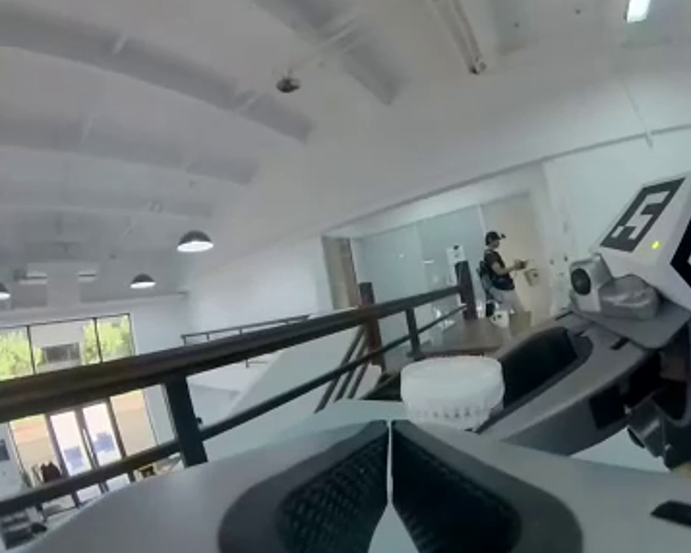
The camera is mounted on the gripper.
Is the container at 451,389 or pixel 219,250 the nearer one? The container at 451,389
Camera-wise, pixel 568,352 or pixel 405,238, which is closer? Pixel 568,352
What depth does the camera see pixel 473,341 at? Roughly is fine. 1.4m
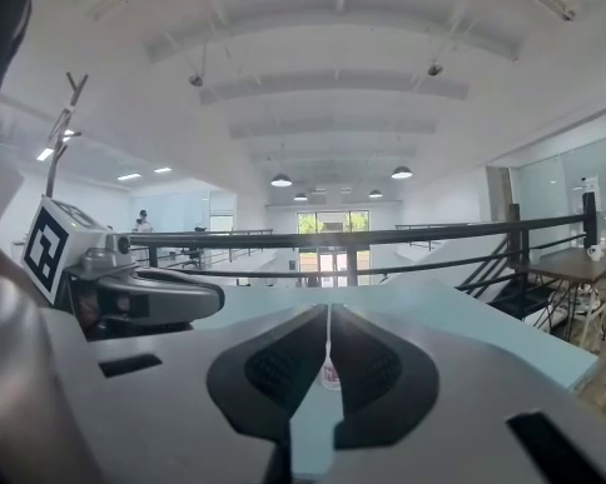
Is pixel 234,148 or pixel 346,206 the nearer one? Pixel 234,148
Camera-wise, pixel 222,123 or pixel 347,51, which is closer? Pixel 347,51
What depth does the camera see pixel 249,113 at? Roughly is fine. 4.0m
